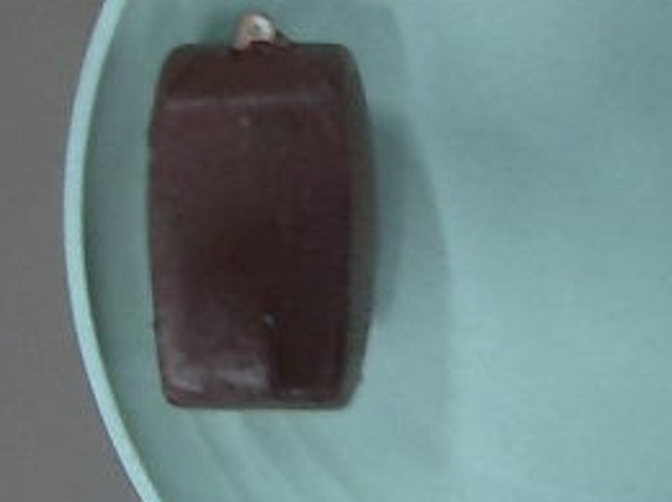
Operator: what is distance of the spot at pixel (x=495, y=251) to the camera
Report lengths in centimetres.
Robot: 22.3 centimetres.
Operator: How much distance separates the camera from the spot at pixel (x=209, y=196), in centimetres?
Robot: 18.9 centimetres.
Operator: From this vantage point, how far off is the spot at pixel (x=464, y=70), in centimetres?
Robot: 21.6 centimetres.
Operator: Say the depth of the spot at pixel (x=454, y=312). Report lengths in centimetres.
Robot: 22.8 centimetres.
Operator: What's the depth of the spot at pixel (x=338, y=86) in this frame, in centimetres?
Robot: 18.7 centimetres.
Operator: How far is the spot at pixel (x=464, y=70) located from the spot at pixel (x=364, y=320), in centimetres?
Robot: 5.1 centimetres.
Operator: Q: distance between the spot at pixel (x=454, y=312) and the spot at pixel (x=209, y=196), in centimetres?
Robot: 6.1 centimetres.
